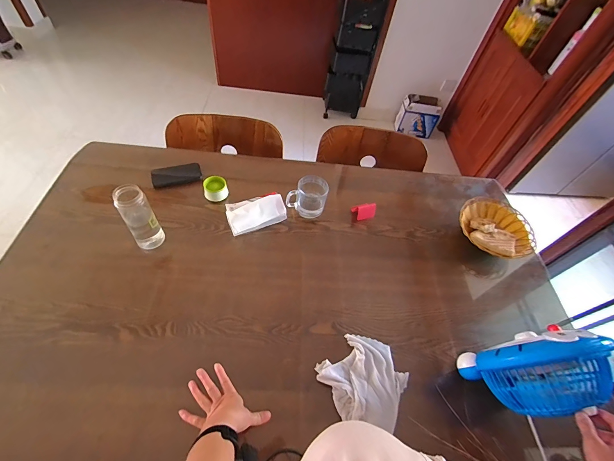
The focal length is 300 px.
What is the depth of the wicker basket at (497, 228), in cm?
91.7
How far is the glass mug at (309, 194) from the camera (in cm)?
89.7
